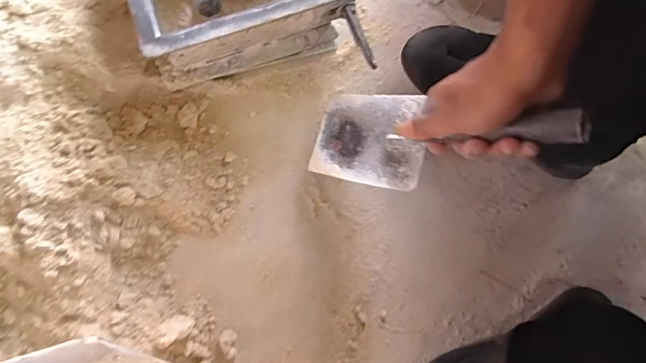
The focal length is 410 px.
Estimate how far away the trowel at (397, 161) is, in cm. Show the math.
Endpoints: (317, 134), (585, 141)
True size ≈ 27.0 cm
Size in the image = √((585 − 317)² + (141 − 134)²) = 268 px
Distance = focal length × true size ÷ size in the image = 410 × 27.0 ÷ 268 = 41.3 cm
